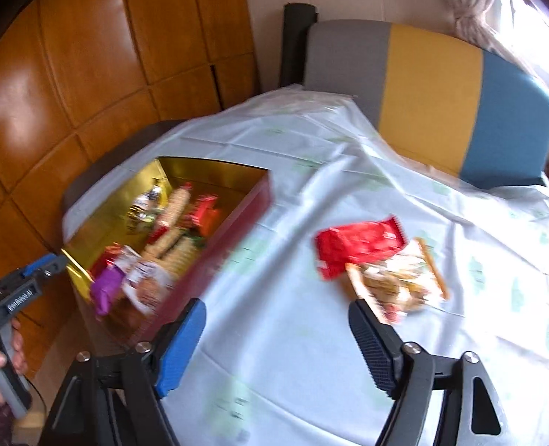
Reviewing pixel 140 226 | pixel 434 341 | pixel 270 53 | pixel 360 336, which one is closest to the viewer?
pixel 360 336

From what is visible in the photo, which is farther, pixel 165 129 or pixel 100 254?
pixel 165 129

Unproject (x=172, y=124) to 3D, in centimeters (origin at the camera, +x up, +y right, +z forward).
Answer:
(37.4, -37.9, 72.8)

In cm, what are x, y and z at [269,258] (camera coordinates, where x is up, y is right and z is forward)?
(-4.1, -0.6, 26.5)

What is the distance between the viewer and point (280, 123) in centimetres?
52.4

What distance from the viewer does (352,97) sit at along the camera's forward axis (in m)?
0.76

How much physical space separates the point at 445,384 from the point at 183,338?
0.351ft

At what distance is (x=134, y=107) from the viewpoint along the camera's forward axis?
0.76m

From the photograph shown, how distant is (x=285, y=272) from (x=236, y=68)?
4.406ft

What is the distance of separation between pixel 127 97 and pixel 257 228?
0.93 metres

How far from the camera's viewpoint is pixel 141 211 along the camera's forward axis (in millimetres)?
311

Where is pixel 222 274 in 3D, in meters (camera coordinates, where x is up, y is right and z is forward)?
(-0.059, -0.060, 0.252)

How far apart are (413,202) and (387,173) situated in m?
0.07

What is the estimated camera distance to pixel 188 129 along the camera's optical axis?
2.035ft

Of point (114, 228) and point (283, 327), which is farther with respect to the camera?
point (114, 228)

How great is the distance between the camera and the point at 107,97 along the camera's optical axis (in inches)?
24.88

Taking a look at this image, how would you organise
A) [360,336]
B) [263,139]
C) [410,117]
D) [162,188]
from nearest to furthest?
[360,336]
[162,188]
[263,139]
[410,117]

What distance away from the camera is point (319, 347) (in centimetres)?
18.5

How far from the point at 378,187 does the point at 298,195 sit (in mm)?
122

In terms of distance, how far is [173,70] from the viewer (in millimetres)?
827

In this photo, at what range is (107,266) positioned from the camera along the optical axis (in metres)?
0.26

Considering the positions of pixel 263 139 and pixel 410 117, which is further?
pixel 410 117

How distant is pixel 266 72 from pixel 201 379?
1.57m
